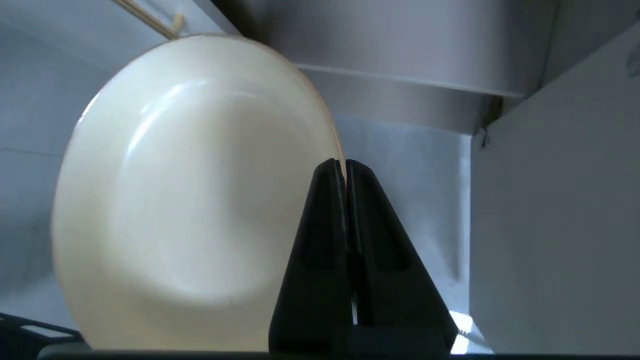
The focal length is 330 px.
What's the camera depth reading for the spot at pixel (205, 326)? Answer in a sentence.
The spot at pixel (205, 326) sits about 15.9 cm away.
nearer the camera? the spot at pixel (563, 53) or the plate near (190, 190)
Answer in a sentence.
That would be the plate near (190, 190).
How far from the camera would you say the spot at pixel (203, 57) is? Answer in a sentence.
It's 15.3 cm away.
Is the spot at pixel (617, 195) nearer to the point the photo was taken from than the spot at pixel (352, 82)? Yes or no?
yes
